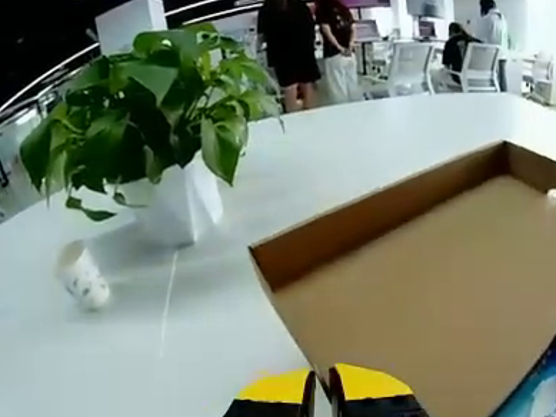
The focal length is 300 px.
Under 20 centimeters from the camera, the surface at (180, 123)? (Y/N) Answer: N
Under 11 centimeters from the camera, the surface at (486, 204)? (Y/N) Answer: N
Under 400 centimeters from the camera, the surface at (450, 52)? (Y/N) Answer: Y
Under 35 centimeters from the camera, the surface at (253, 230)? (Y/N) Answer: N
